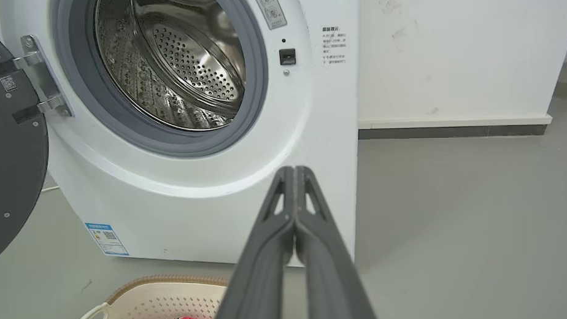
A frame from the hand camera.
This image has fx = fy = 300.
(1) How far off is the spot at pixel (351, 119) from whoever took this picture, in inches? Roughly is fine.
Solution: 17 inches
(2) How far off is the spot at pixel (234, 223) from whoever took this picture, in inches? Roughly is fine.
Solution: 24 inches
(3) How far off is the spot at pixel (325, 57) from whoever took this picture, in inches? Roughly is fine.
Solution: 16 inches
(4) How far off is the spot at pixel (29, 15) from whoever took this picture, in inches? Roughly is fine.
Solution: 18 inches
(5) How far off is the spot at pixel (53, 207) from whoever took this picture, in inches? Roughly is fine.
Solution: 40 inches
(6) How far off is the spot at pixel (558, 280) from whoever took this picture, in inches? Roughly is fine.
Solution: 24 inches
